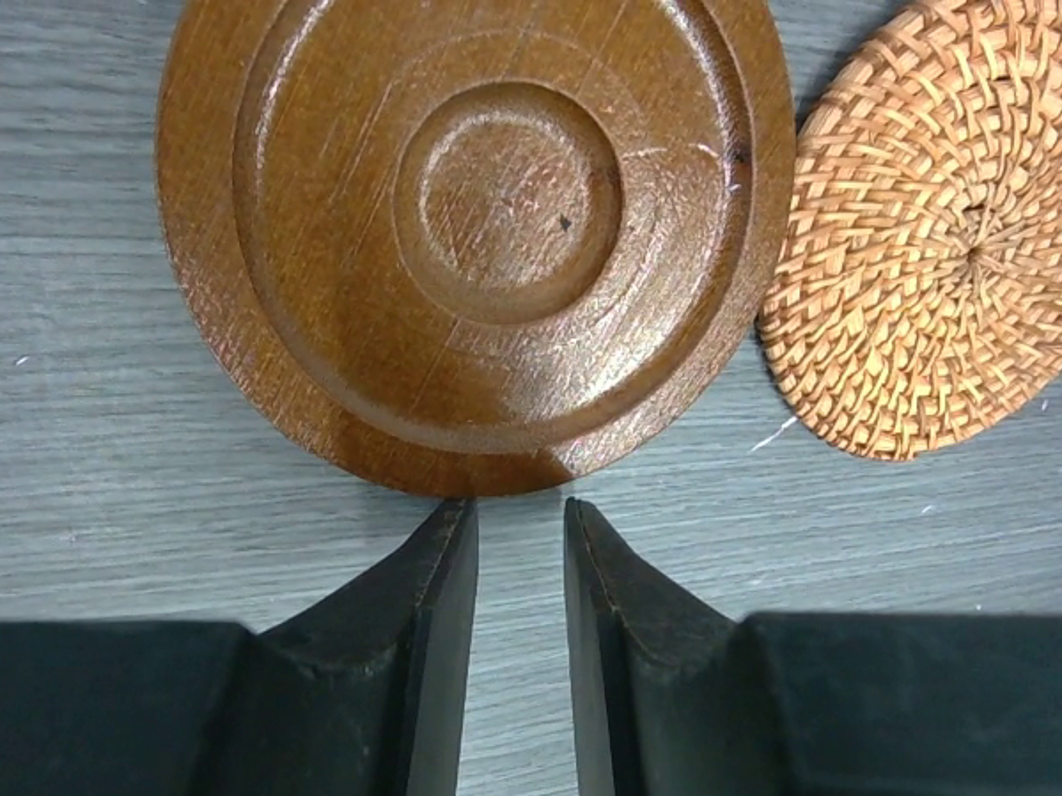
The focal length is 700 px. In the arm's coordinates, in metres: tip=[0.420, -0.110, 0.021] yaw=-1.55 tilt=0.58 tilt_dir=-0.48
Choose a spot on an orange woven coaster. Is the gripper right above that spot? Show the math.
Orange woven coaster: at (929, 300)
Spot straight below the gripper: (511, 499)
Offset right in the image ≈ 0.096 m
Offset up in the image ≈ 0.041 m
Image right, in the arm's axes = (cos(yaw), sin(yaw)) = (cos(-1.55), sin(-1.55)) = (0.021, -1.000)
Image up, in the arm's axes = (-sin(yaw), cos(yaw)) = (1.000, 0.021)
Move = offset right * image right + offset up * image up = 0.096 * (0.021, -1.000) + 0.041 * (1.000, 0.021) = (0.043, -0.095) m
Target = tip + move = (0.420, -0.110) + (0.043, -0.095) = (0.463, -0.205) m
Distance to move = sqrt(0.043^2 + (-0.095)^2) = 0.104 m
Lined up (within 0.02 m)? 0.104 >= 0.02, so no
